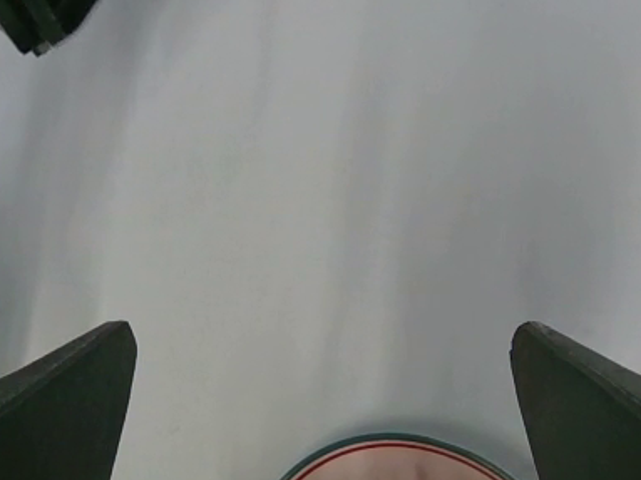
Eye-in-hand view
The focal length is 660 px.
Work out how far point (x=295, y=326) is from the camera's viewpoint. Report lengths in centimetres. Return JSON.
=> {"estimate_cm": 39.7}
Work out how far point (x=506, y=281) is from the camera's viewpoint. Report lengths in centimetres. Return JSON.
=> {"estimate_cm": 34.5}
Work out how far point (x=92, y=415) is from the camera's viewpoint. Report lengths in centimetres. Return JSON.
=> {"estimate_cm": 12.2}
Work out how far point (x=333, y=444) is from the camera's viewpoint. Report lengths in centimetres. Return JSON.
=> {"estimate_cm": 35.6}
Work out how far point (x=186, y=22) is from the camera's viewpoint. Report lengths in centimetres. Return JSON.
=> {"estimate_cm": 47.7}
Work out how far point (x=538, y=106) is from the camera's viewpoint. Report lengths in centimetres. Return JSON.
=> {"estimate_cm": 35.3}
